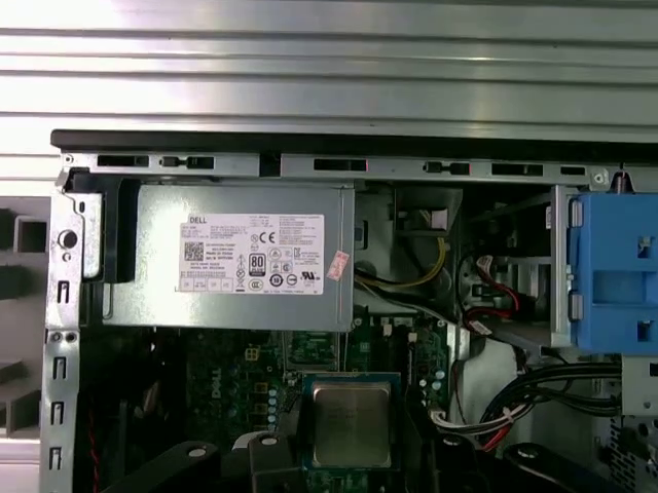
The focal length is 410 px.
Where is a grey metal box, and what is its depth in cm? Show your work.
Location: (154, 300)
Endpoints: (227, 327), (230, 182)
Apparent size = sqrt((230 - 227)^2 + (327 - 182)^2) = 145 px
Real size: about 7.7 cm
Depth = focal length * real size / apparent size = 410 * 7.7 / 145 = 21.8 cm
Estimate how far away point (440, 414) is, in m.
0.34
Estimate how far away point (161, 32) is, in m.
0.38
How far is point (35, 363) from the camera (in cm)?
36.7
